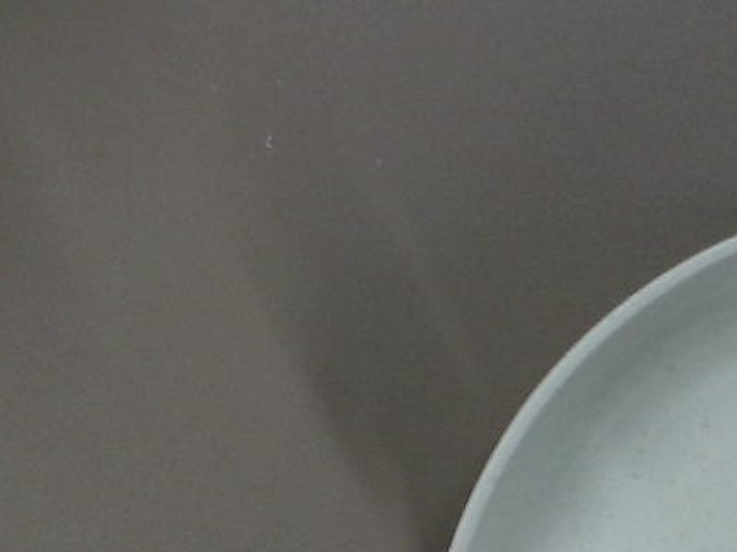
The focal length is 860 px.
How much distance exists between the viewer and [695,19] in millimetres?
192

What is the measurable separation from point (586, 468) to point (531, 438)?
14 mm

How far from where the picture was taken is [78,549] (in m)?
0.175

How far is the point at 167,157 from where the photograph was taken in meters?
0.184

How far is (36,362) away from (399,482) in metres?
0.079

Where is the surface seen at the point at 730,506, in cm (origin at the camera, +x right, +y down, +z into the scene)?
(7.3, 4.7, 17.4)

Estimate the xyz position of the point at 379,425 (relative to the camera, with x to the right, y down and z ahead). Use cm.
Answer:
(0.2, 3.1, 18.0)

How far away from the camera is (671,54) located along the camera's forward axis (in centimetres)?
19.1

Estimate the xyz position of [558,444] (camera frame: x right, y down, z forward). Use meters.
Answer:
(0.039, 0.034, 0.174)

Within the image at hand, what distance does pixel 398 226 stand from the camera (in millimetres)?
184

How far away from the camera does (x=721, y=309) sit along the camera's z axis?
17.3cm

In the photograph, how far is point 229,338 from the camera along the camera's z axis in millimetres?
180

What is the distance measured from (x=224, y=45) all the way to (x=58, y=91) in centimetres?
3.7

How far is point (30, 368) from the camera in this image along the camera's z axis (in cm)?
17.8

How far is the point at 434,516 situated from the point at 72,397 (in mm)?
79

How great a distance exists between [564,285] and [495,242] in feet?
0.057

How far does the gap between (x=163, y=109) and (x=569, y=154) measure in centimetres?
8.9

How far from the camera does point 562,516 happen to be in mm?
175
